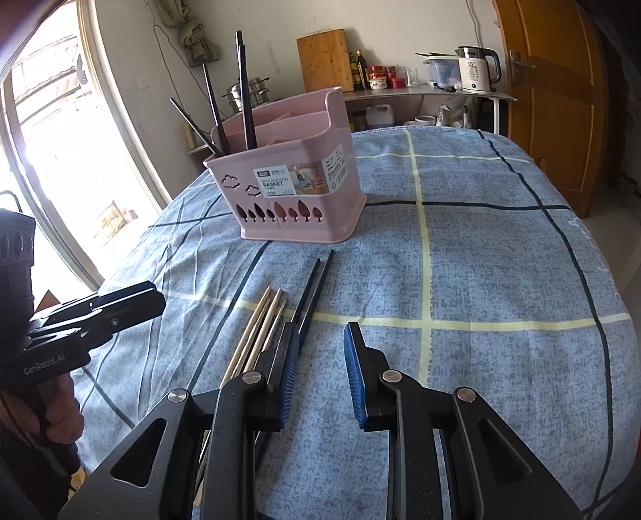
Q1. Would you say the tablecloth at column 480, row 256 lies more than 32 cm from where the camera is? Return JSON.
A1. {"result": false}

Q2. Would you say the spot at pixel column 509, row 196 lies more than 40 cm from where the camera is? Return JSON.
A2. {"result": false}

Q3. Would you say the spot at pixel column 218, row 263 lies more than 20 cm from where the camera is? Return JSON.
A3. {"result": true}

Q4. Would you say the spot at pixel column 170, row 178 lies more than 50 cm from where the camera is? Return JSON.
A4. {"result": true}

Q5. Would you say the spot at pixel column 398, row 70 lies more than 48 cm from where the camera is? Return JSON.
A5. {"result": true}

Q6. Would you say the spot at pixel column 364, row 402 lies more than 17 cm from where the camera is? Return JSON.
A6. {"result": false}

